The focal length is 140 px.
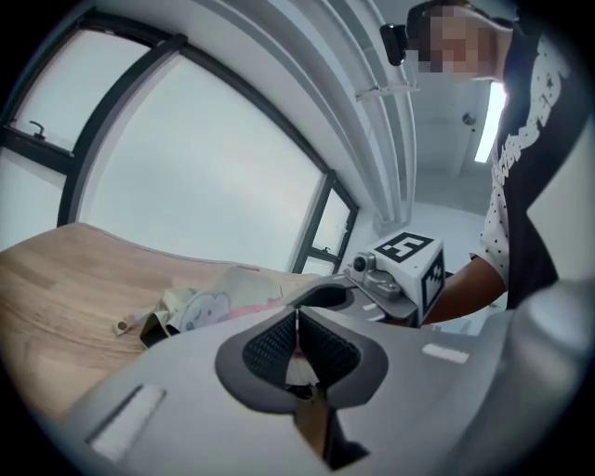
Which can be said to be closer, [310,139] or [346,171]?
[310,139]

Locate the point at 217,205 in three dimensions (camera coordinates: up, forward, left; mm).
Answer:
(192, 774, 478)

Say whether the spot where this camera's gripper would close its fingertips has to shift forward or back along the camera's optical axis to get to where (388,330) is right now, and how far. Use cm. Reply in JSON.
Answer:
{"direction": "back", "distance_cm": 5.1}

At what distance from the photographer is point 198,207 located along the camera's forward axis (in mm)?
702

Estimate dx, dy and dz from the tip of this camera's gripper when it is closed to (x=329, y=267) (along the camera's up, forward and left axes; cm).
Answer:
(-34.0, 170.4, -43.3)

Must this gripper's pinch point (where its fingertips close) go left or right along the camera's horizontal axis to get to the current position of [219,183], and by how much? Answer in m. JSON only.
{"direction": "left", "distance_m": 0.466}

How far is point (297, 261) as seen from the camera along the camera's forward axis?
129.8 centimetres

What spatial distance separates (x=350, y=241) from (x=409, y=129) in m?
1.473

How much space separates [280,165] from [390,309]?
3.677 ft

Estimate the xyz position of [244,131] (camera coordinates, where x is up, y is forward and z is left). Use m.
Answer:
(0.691, 0.756, 0.333)

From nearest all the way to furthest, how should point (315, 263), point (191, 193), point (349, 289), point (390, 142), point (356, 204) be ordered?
point (349, 289), point (191, 193), point (390, 142), point (315, 263), point (356, 204)

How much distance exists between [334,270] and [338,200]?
95.3 cm

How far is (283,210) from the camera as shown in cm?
113.6

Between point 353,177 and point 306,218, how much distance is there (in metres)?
0.646

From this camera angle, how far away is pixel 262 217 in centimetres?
101.9

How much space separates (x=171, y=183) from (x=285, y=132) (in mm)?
868

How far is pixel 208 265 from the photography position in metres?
0.428

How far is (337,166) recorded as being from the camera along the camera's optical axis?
1241 millimetres

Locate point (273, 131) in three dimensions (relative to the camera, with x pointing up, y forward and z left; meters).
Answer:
(0.788, 0.891, 0.166)

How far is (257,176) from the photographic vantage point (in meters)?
0.910

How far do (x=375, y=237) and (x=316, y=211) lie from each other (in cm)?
148.4

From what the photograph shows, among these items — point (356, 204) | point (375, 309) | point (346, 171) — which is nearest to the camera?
point (375, 309)

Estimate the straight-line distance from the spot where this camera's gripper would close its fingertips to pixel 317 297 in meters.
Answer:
0.047

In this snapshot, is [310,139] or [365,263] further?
[310,139]

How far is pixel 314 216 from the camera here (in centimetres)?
132.3

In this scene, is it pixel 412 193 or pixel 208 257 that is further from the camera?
pixel 412 193

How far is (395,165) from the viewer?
1107mm
